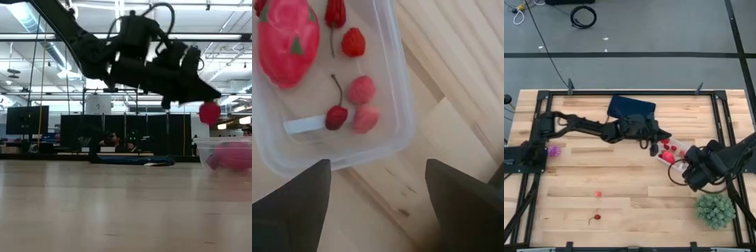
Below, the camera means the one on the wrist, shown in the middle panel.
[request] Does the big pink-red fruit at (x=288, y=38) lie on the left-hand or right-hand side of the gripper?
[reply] Left.
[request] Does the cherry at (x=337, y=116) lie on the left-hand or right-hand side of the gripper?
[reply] Left.
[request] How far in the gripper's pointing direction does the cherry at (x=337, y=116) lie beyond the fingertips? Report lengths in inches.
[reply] 3.9 in.
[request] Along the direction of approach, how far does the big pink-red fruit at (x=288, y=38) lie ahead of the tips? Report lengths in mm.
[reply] 81 mm.
